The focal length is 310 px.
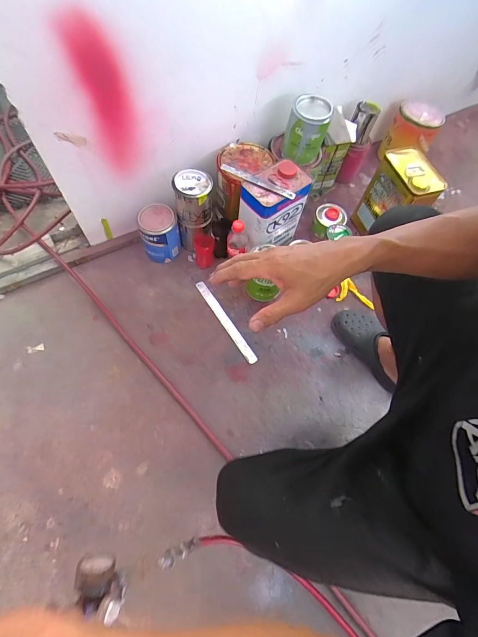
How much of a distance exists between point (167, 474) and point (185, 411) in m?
0.140

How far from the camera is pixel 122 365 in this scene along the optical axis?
78.6 cm

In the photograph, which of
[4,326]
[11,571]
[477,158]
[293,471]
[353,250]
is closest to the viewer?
[353,250]

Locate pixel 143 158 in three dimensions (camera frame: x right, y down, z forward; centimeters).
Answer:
(-25.3, -42.6, 82.2)

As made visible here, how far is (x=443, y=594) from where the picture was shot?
389 millimetres

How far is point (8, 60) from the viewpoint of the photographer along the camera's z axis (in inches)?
20.68

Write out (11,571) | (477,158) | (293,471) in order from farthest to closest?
(477,158)
(11,571)
(293,471)

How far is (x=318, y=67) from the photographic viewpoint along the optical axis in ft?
2.766

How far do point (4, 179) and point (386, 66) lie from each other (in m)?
1.246

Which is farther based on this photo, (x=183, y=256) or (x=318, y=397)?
(x=183, y=256)

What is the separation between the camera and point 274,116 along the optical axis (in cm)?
95.0

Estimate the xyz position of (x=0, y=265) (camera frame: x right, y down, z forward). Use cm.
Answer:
(-66.1, -14.7, 85.8)

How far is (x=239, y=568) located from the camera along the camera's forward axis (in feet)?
2.080

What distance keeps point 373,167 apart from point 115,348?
113.9 centimetres

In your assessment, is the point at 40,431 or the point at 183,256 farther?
the point at 183,256

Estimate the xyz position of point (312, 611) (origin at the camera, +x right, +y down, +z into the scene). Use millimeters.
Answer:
(146, 581, 614)

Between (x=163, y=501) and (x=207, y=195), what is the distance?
72.0cm

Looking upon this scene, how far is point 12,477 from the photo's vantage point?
0.650 metres

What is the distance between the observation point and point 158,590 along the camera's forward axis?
58.2 centimetres

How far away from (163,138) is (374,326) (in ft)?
2.474

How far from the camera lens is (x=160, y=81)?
721mm

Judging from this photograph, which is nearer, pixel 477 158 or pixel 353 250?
pixel 353 250

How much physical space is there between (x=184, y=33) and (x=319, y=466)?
743 mm
